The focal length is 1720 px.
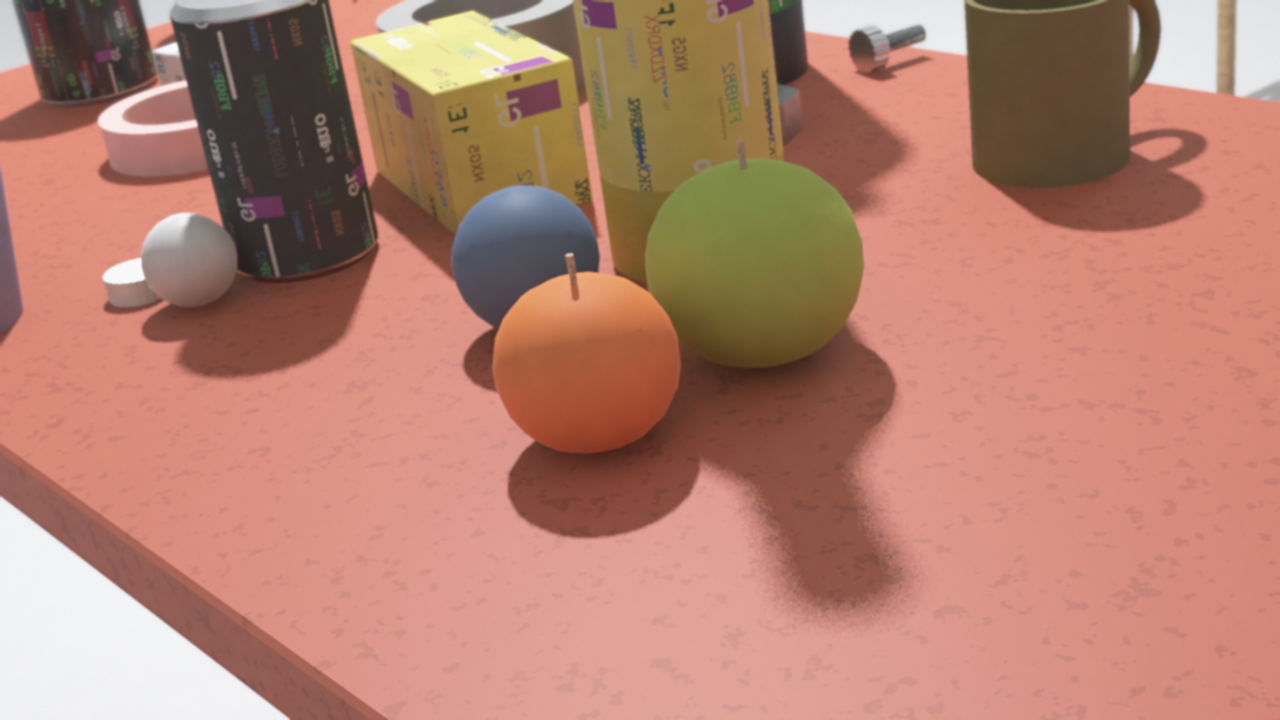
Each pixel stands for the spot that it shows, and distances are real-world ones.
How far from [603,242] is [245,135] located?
0.514ft

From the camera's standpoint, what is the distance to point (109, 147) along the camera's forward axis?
36.50 inches

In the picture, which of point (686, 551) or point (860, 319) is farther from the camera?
point (860, 319)

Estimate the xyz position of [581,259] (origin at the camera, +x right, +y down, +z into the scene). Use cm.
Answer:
(-2.2, -3.7, 64.1)

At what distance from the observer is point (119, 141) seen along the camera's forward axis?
3.003 feet

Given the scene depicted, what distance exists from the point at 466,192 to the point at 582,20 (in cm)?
12.5

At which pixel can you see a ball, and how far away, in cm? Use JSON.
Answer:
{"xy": [518, 248], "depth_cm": 63.1}

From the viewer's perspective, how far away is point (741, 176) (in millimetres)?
588

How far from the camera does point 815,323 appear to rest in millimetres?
584

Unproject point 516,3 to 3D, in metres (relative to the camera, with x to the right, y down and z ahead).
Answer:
(-0.071, -0.206, 0.994)

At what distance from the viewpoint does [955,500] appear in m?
0.516

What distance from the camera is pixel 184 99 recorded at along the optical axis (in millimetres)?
983

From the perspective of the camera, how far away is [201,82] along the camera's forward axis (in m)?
0.713

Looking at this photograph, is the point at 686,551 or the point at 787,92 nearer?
the point at 686,551

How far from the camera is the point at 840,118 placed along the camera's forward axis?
0.852 metres

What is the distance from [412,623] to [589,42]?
10.48 inches

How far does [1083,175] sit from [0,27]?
4.134m

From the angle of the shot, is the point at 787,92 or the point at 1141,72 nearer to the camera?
the point at 1141,72

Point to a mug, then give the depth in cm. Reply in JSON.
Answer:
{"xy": [1054, 87], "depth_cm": 71.3}
